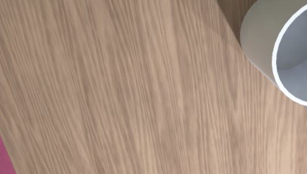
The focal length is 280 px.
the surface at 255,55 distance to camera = 26 centimeters
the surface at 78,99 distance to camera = 33 centimeters
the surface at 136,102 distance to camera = 33 centimeters
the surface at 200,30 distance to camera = 30 centimeters
